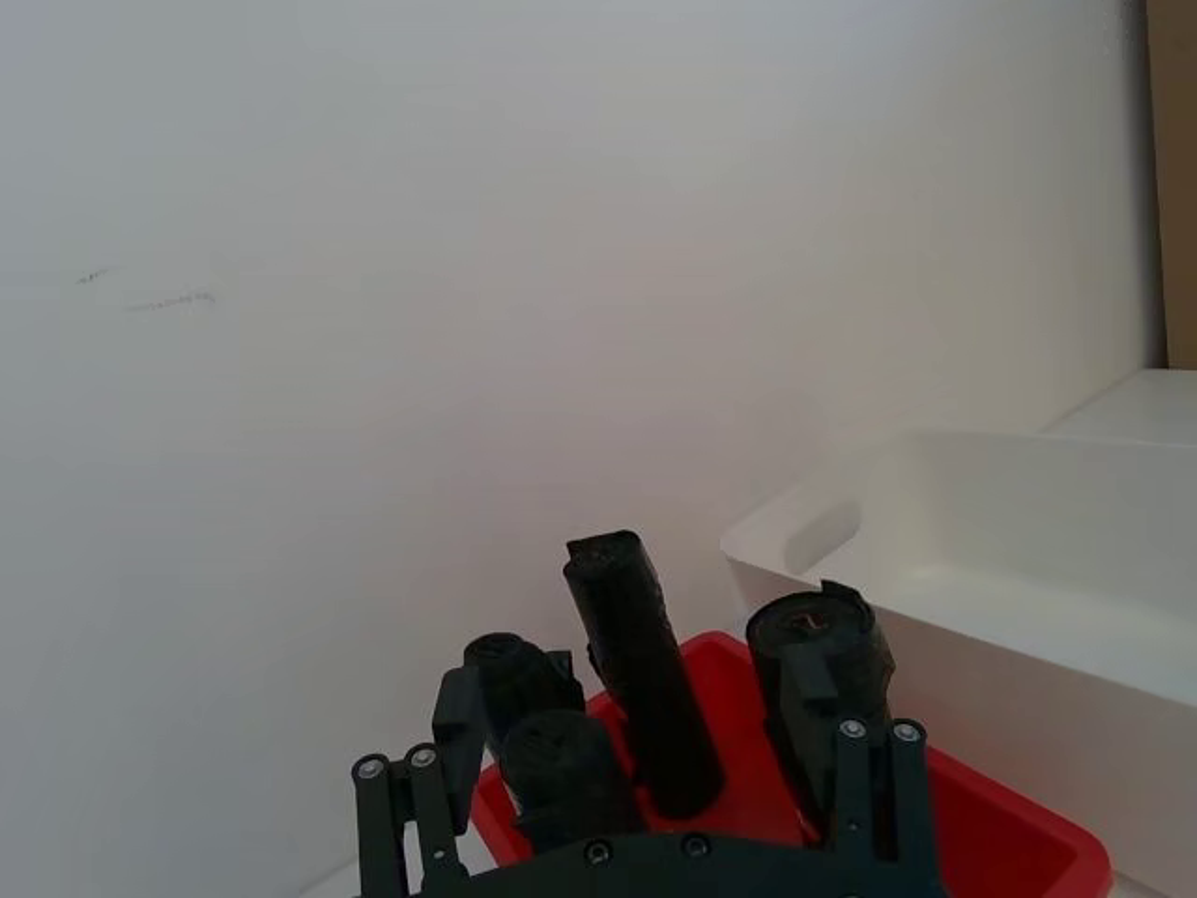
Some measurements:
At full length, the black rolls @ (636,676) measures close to 164 mm.
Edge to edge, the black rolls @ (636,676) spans 44 mm.
